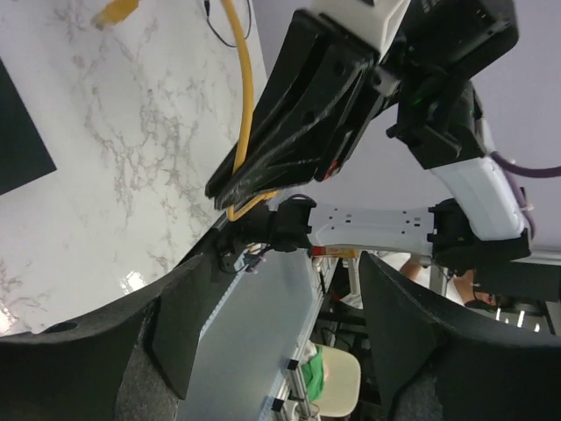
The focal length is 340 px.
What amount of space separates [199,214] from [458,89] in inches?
15.82

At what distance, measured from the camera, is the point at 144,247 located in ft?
1.44

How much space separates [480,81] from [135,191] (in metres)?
0.64

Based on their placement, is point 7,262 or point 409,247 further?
point 409,247

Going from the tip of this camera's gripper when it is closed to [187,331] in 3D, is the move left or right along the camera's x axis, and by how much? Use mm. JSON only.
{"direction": "left", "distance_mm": 30}

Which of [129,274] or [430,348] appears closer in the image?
[430,348]

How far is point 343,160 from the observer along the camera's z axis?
0.840ft

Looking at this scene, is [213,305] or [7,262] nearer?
[7,262]

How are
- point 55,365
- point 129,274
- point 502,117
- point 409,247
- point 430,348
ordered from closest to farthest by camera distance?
point 55,365 → point 430,348 → point 129,274 → point 409,247 → point 502,117

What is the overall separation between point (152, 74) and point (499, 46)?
0.38 m

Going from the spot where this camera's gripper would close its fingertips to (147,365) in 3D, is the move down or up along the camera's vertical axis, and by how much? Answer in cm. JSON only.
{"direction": "down", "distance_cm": 1.7}

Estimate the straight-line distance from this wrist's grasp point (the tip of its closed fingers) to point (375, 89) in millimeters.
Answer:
122

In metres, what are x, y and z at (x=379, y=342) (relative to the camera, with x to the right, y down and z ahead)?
(0.030, 0.042, 0.109)

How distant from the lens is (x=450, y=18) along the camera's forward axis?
222mm

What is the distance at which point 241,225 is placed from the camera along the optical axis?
25.02 inches

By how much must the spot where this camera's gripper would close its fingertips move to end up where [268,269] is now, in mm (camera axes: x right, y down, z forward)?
(-37, 112, 630)

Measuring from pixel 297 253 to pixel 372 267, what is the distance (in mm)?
830

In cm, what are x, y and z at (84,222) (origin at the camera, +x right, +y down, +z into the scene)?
(-21.3, 1.1, 36.0)

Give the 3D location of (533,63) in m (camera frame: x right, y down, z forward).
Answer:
(0.440, -0.264, 0.604)

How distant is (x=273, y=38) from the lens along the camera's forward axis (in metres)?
0.74

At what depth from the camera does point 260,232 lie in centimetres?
62.1

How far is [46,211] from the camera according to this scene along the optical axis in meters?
0.32

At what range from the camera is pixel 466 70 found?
0.837 feet

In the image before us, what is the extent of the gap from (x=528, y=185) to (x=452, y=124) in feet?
1.95

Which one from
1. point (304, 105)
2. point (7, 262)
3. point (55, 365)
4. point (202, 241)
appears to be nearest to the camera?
point (55, 365)

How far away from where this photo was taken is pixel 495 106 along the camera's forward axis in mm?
661

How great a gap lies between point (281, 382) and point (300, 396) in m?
0.12
